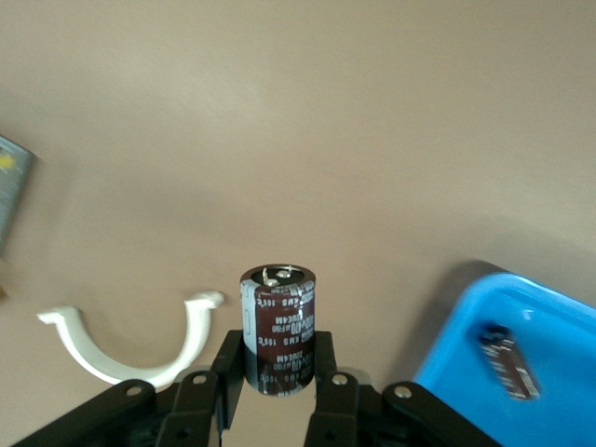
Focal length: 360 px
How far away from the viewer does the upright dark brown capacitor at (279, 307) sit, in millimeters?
The camera is 135 millimeters from the upright dark brown capacitor at (279, 307).

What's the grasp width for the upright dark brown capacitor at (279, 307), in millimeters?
Looks like 29 millimeters.

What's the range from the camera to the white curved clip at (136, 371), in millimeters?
It's about 399 millimeters away.

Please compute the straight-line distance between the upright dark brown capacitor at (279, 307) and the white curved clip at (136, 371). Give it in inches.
Estimated: 13.5 inches.

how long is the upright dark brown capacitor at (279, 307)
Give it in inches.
2.1 inches, roughly.

